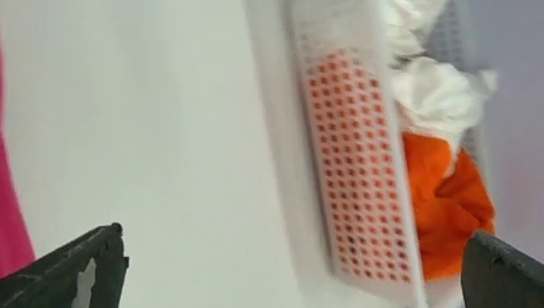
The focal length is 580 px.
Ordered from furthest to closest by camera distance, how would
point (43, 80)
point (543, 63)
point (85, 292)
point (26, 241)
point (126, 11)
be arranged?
1. point (543, 63)
2. point (126, 11)
3. point (43, 80)
4. point (26, 241)
5. point (85, 292)

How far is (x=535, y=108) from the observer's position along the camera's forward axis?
64.6cm

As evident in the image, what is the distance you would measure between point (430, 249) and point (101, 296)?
49.7cm

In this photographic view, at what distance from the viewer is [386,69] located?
464 millimetres

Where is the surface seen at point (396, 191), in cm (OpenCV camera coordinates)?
(10.2, 3.1, 47.2)

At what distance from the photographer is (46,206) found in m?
0.340

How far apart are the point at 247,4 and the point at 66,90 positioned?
205 mm

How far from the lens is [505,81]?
25.97 inches

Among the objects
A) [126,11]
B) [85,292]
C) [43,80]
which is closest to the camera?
[85,292]

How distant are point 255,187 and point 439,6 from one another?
244 millimetres

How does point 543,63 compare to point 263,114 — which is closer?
point 263,114

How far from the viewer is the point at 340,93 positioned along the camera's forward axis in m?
0.512

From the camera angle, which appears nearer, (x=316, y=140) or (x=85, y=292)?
(x=85, y=292)

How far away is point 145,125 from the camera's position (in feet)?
1.327

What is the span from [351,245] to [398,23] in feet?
0.676

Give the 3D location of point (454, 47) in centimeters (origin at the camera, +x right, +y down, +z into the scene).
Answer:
(21.2, -12.3, 66.9)

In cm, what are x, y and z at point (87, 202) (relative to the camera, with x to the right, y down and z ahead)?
(-11.4, 3.0, 36.2)

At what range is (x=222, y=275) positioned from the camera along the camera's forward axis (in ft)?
1.473

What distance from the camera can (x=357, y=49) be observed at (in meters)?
0.484

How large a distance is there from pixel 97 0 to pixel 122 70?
0.047 meters

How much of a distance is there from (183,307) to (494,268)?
1.060 feet

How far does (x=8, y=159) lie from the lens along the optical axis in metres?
0.318

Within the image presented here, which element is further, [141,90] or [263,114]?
[263,114]
